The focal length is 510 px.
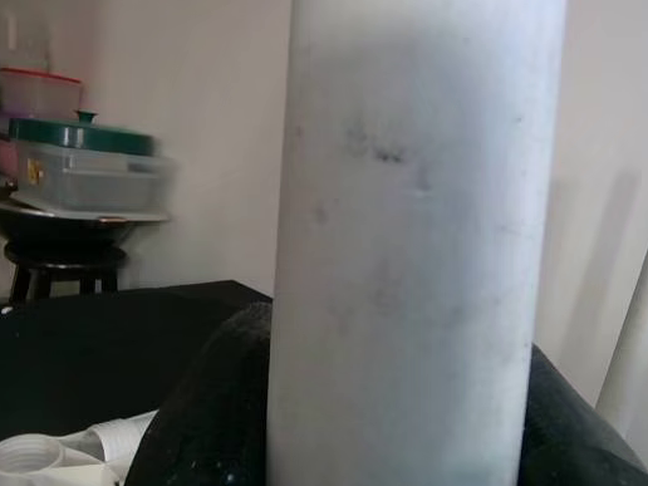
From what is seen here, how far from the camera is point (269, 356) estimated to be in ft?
0.226

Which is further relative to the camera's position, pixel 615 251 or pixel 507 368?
pixel 615 251

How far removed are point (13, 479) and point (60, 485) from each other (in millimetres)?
36

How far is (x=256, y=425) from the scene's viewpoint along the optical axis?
6.1 centimetres

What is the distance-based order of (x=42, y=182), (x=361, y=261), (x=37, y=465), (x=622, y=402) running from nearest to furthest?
(x=361, y=261) < (x=37, y=465) < (x=622, y=402) < (x=42, y=182)

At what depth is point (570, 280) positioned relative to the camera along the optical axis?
27.71 inches

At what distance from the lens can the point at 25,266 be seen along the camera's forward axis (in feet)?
3.429

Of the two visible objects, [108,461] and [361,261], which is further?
[108,461]

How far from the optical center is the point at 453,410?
54 millimetres

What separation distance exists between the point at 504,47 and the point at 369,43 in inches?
0.59

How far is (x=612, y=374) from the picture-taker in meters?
0.586

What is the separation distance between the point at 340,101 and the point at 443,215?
0.056ft

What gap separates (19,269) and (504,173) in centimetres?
124.0

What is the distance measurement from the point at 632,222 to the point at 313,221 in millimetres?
729

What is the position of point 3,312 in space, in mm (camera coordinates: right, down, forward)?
(-504, 108, 790)

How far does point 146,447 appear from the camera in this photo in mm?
64

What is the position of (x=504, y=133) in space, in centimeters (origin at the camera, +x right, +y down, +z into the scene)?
(2.0, -1.2, 5.6)

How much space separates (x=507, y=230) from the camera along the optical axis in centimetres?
5.7

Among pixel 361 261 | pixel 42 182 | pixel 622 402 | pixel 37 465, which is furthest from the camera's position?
pixel 42 182

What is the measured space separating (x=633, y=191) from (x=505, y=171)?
71.9 centimetres

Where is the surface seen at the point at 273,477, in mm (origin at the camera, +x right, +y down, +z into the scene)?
(-6, 28, 60)

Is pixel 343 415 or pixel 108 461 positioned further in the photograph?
pixel 108 461

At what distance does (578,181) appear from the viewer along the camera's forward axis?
27.38 inches
